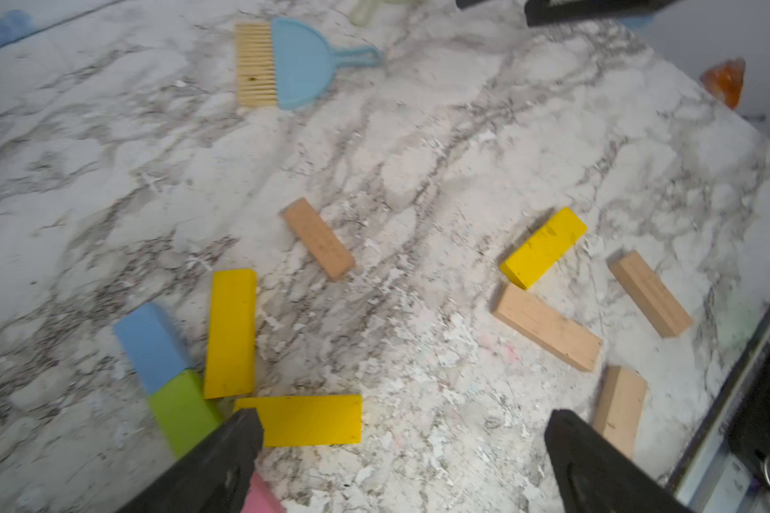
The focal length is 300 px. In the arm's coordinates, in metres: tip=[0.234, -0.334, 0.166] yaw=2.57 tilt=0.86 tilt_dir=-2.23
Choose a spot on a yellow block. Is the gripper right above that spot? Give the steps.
Yellow block: pixel (300, 421)
Going straight down, the gripper lands at: (382, 397)
Gap right in the image ≈ -0.060 m
Gap up in the image ≈ -0.015 m
Image right, in the arm's axes = (cos(yaw), sin(yaw)) = (cos(2.57), sin(2.57)) = (-0.841, 0.541)
Image up, in the arm's axes = (-sin(yaw), cos(yaw)) = (-0.541, -0.841)
Move = gap right × image right + gap up × image up = -0.060 × (-0.841, 0.541) + (-0.015) × (-0.541, -0.841) = (0.059, -0.020) m
Target = tip + move = (0.234, -0.334) + (0.059, -0.020) = (0.293, -0.354) m
Length of the move = √(0.059² + (-0.020)²) = 0.062 m
Lined up (within 0.02 m)? 0.062 ≥ 0.02, so no
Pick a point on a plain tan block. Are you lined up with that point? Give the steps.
Plain tan block: pixel (524, 312)
Going straight down, the gripper lands at: (382, 397)
Gap right in the image ≈ 0.121 m
Gap up in the image ≈ 0.062 m
Image right, in the arm's axes = (cos(yaw), sin(yaw)) = (cos(2.57), sin(2.57)) = (-0.841, 0.541)
Image up, in the arm's axes = (-sin(yaw), cos(yaw)) = (-0.541, -0.841)
Move = gap right × image right + gap up × image up = 0.121 × (-0.841, 0.541) + 0.062 × (-0.541, -0.841) = (-0.135, 0.013) m
Target = tip + move = (0.234, -0.334) + (-0.135, 0.013) = (0.099, -0.321) m
Length of the move = √((-0.135)² + 0.013²) = 0.136 m
Lined up (within 0.02 m)? 0.136 ≥ 0.02, so no
